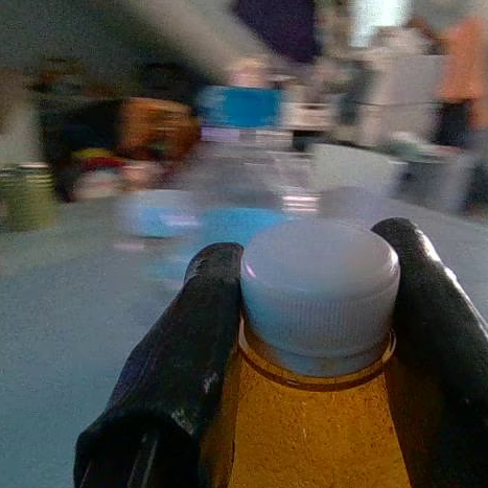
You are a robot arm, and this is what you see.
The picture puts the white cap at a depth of seven centimetres.
